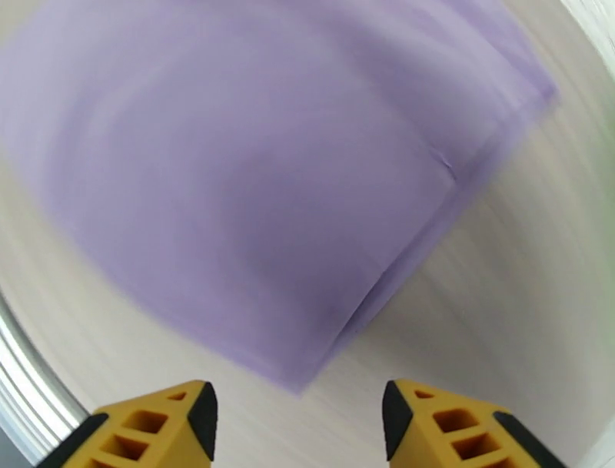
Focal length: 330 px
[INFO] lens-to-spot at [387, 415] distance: 8.7 centimetres
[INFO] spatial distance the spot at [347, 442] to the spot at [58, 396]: 21.5 centimetres
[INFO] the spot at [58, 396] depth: 16.0 centimetres
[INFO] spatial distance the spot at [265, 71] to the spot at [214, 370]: 18.2 centimetres
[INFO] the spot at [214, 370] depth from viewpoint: 17.3 centimetres
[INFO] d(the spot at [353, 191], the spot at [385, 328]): 8.3 centimetres
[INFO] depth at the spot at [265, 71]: 17.9 centimetres
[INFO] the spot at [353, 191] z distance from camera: 18.2 centimetres
